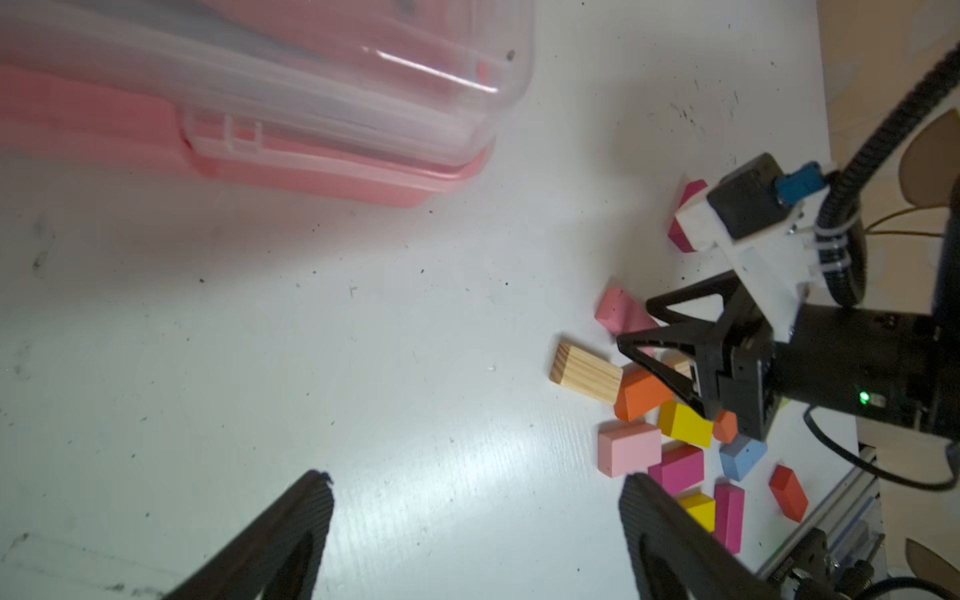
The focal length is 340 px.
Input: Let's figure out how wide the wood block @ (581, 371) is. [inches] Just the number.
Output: 1.1
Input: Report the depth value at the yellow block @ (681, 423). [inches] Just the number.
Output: 12.0
